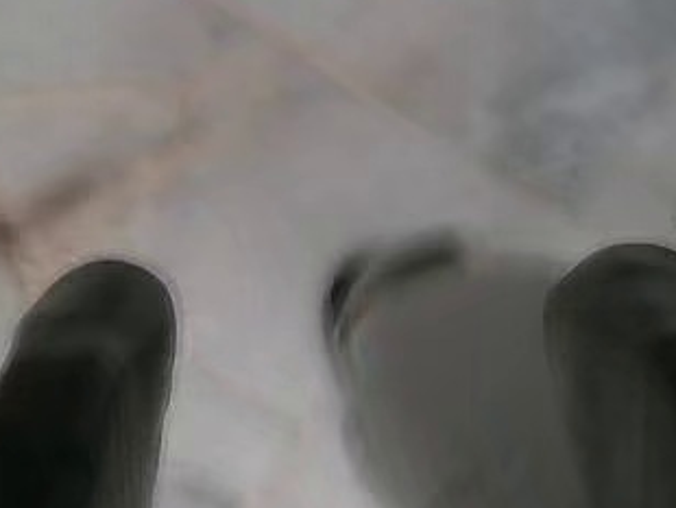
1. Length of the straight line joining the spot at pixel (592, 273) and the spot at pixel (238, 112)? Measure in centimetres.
From the spot at pixel (592, 273) to the spot at pixel (238, 112) it is 50.5 centimetres.
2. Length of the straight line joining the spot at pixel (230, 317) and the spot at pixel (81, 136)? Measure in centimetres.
From the spot at pixel (230, 317) to the spot at pixel (81, 136) it is 15.7 centimetres.
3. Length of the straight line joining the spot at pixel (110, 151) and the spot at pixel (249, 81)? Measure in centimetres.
From the spot at pixel (110, 151) to the spot at pixel (249, 81) it is 10.5 centimetres.
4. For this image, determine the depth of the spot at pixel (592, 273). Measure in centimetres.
The spot at pixel (592, 273) has a depth from the camera of 10.1 centimetres.
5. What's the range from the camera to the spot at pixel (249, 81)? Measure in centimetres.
The distance between the lens and the spot at pixel (249, 81) is 58.5 centimetres.
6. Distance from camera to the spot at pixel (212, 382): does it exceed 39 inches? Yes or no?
no
